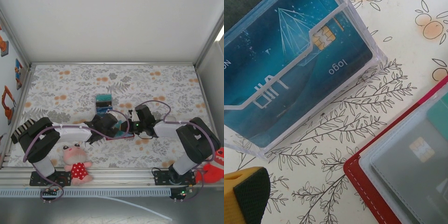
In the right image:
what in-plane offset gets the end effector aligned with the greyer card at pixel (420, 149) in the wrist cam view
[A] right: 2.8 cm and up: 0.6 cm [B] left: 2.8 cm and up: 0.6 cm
[A]
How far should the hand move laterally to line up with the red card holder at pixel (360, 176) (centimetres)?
Left: 0.3 cm
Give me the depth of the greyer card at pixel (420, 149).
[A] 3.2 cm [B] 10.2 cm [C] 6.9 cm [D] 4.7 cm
[B]
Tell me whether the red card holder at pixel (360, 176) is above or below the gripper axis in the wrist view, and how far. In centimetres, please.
Down: 1.9 cm
